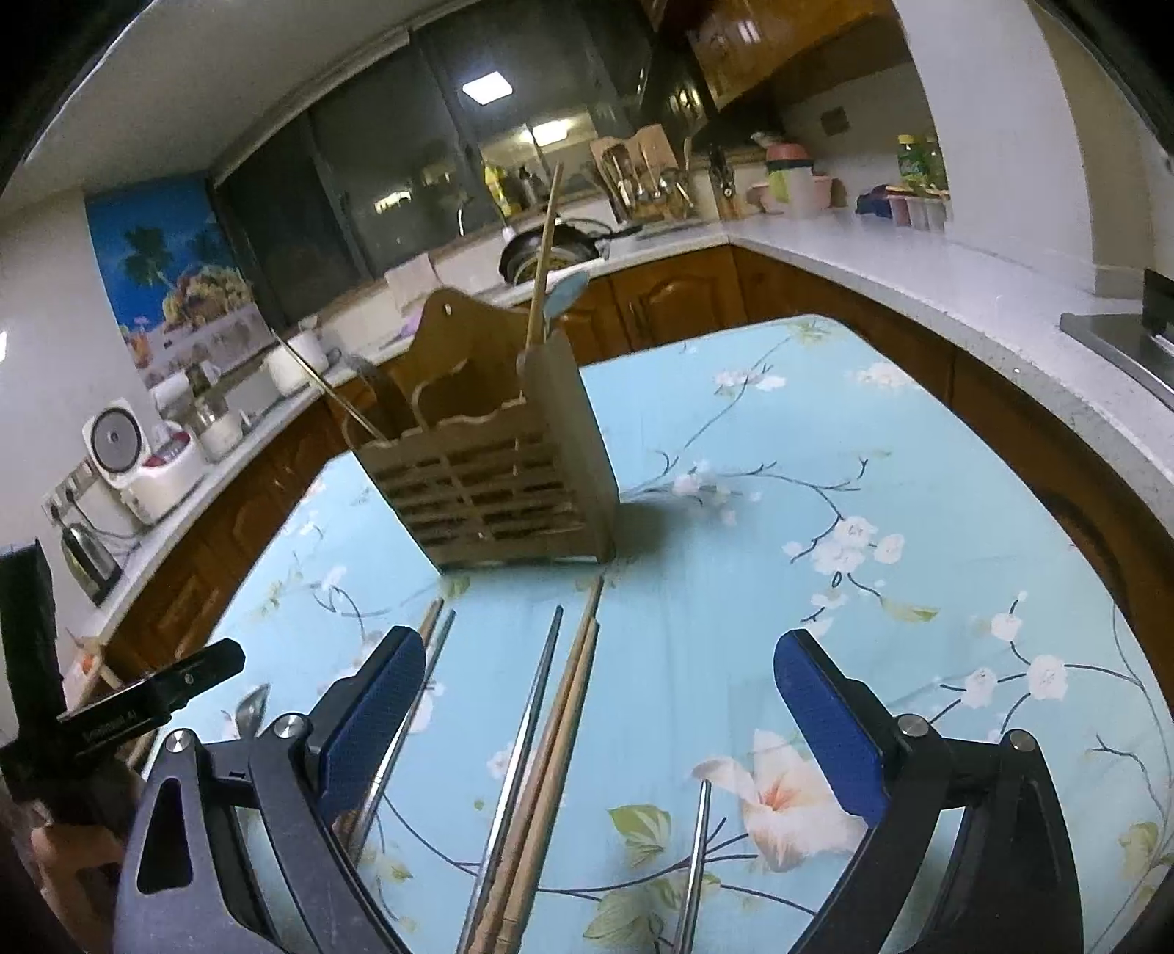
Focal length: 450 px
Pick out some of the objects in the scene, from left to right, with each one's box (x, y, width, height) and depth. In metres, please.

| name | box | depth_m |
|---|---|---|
| wooden utensil holder | [350, 288, 269, 280] | 0.247 |
| silver metal chopstick | [456, 605, 107, 349] | 0.177 |
| black frying pan | [499, 219, 143, 66] | 1.186 |
| wooden chopstick | [525, 161, 39, 187] | 0.232 |
| metal spoon | [543, 270, 48, 57] | 0.235 |

